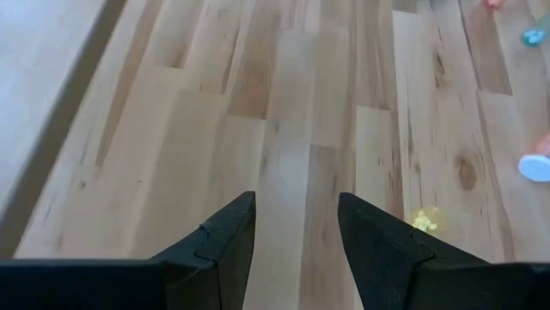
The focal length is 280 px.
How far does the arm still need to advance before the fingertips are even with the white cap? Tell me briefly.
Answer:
Looks like 14.2cm.
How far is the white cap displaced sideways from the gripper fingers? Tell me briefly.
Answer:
Close to 22.9cm right.
